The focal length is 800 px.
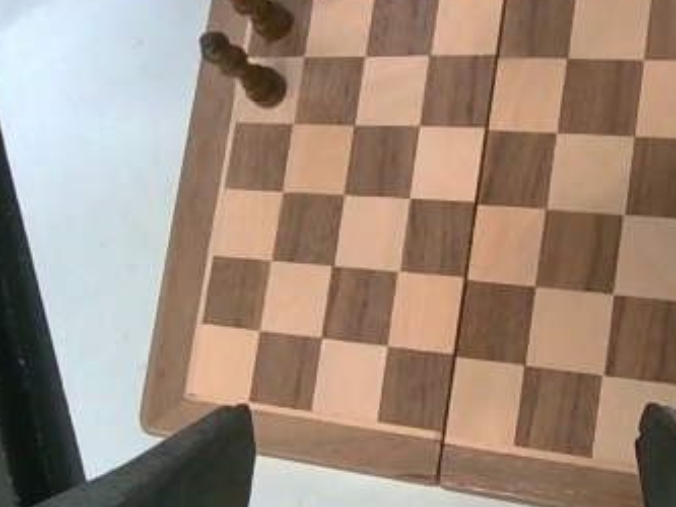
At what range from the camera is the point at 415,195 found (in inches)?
12.80

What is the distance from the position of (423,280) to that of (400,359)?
0.033 meters

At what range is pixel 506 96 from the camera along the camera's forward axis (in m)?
0.317

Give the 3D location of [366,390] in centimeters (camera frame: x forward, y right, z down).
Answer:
(31.7, 1.1, 5.5)

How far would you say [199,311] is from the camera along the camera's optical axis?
35.9 centimetres

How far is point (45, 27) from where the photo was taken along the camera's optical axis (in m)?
0.469

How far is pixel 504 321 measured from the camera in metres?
0.298

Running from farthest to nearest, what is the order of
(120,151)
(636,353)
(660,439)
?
1. (120,151)
2. (636,353)
3. (660,439)

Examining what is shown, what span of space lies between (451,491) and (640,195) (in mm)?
141

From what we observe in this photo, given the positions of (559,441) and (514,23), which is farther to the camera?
(514,23)

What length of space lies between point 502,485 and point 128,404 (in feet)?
0.643

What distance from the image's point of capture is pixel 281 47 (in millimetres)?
368

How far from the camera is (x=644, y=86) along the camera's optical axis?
0.294m

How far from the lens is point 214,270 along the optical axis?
1.181 feet

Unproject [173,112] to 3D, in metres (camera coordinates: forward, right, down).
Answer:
(0.419, -0.080, -0.069)

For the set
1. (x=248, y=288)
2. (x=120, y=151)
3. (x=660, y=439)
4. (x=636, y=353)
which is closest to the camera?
(x=660, y=439)

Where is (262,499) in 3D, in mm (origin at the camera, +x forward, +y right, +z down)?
(354, -34, 110)

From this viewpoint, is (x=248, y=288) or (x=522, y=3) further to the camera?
(x=248, y=288)

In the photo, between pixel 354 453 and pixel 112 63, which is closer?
pixel 354 453

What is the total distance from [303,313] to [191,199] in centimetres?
7.9

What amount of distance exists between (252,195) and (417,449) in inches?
5.24

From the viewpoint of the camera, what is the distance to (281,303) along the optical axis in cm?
34.2

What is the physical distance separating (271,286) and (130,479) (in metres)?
0.239
